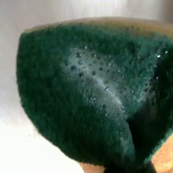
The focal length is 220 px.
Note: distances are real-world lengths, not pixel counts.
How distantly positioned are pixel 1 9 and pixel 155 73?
0.413 feet

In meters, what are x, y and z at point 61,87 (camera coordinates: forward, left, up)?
(0.080, 0.008, 0.000)

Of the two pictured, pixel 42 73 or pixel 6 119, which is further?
pixel 6 119

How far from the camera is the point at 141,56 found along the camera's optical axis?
7.4 centimetres

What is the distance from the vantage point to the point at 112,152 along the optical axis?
0.078 meters

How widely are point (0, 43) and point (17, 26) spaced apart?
0.055 ft

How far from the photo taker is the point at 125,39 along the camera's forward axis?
7.4 cm

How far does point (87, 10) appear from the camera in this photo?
15.4cm

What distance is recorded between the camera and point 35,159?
17.8 cm

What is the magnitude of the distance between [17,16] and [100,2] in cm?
5.7

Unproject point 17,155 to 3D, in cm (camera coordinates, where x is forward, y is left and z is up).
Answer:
(17.8, 5.1, -5.3)

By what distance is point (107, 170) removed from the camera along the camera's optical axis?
79mm

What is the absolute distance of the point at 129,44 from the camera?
0.074 m

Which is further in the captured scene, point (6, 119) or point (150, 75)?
point (6, 119)

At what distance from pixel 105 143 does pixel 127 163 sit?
1.0 centimetres

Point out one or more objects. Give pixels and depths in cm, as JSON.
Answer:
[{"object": "green sponge", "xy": [117, 95], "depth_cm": 7.8}]

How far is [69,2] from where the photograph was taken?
0.508ft
